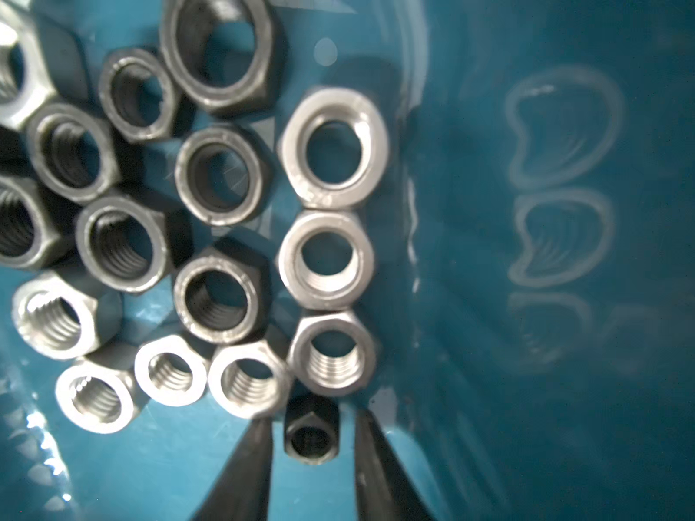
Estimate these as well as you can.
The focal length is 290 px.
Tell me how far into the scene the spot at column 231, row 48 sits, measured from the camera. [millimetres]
65 millimetres
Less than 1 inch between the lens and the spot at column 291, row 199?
no
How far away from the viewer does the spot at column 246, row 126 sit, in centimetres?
7.0 centimetres
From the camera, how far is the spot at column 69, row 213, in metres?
0.070 metres
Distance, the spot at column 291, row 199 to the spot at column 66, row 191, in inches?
2.2 inches
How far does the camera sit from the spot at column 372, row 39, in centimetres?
6.7 centimetres
